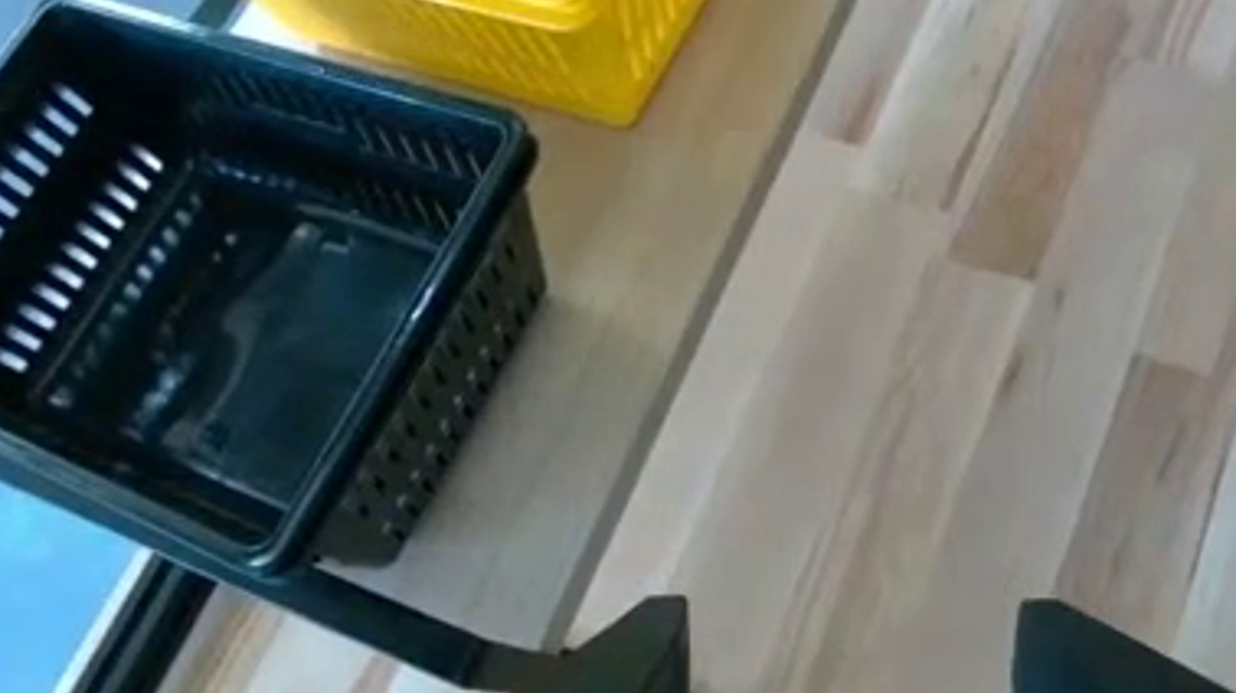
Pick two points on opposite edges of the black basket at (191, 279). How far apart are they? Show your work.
Real span ~ 12.0 cm
Edges: (69, 502), (297, 57)
Span in the image = sqrt((297 - 69)**2 + (502 - 57)**2) = 500 px
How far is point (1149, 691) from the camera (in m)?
0.082
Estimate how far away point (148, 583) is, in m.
0.433
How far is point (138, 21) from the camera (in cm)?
27.4
